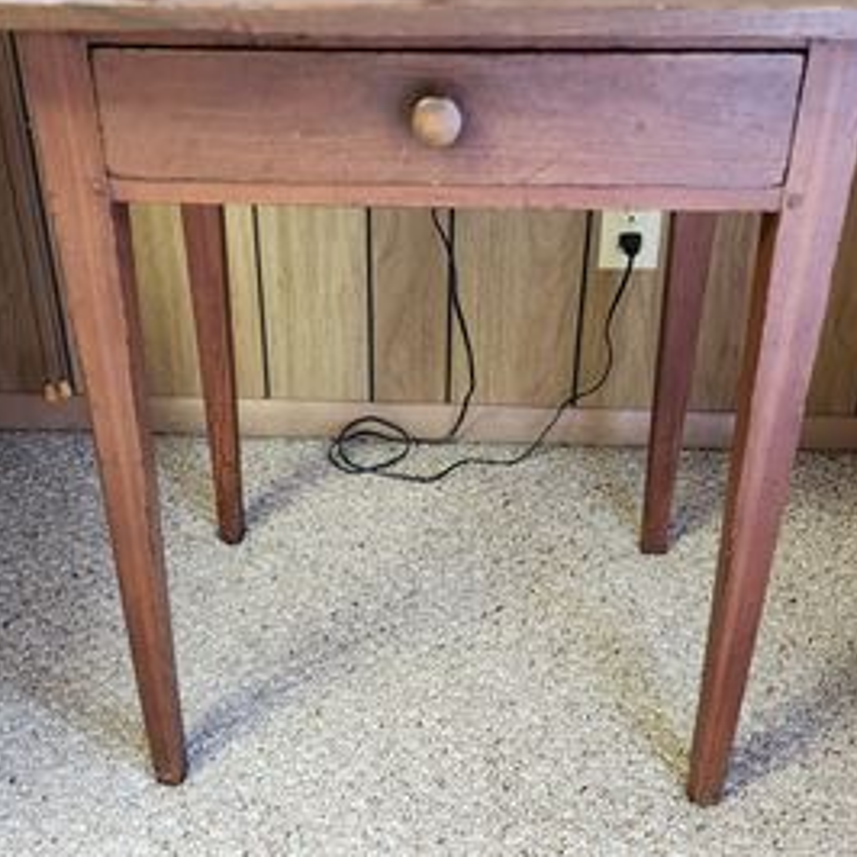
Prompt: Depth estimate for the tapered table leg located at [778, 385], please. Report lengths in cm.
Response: 130.6 centimetres

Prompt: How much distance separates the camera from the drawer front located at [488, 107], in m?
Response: 1.196 metres

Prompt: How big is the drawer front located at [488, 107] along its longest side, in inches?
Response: 18.8 inches

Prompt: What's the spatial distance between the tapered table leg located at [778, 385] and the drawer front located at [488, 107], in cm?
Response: 31.5 centimetres

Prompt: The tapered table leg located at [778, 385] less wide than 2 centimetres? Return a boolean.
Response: False

